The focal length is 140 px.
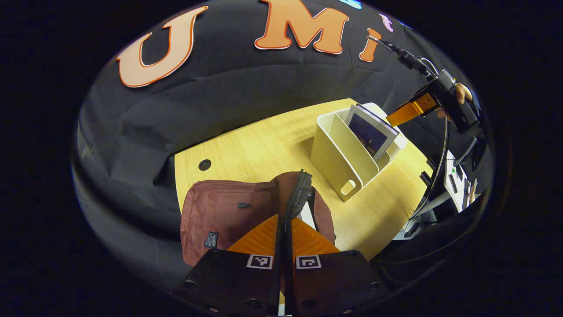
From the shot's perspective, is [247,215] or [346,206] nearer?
[247,215]

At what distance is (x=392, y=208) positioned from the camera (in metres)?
0.38

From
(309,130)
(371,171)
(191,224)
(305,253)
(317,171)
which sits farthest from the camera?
(309,130)

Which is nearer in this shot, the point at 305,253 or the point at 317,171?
the point at 305,253

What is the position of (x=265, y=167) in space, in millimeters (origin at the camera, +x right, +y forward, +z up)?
(-54, 496, -27)

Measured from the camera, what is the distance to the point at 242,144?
0.56m

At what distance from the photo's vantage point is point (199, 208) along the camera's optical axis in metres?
0.30

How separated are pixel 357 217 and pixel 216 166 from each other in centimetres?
54.4

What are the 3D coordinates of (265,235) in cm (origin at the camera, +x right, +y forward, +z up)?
(-1.3, 9.8, -6.8)

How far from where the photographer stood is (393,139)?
0.904 feet

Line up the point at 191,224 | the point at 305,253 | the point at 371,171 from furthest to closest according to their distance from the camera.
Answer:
the point at 371,171, the point at 191,224, the point at 305,253

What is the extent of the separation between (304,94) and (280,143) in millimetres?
299

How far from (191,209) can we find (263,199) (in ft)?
0.65

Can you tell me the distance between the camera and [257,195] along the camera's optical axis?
35.4cm

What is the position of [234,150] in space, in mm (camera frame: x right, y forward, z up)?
(-188, 543, 48)

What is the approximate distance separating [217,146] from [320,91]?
1.917 ft

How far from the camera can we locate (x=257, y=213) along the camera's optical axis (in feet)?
1.07

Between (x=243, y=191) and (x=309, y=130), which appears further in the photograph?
(x=309, y=130)

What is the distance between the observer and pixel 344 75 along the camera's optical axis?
542 millimetres

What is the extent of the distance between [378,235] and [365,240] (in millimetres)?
57

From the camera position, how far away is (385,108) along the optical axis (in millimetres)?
1027

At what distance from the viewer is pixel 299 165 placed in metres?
0.50

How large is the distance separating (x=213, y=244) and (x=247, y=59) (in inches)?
22.26
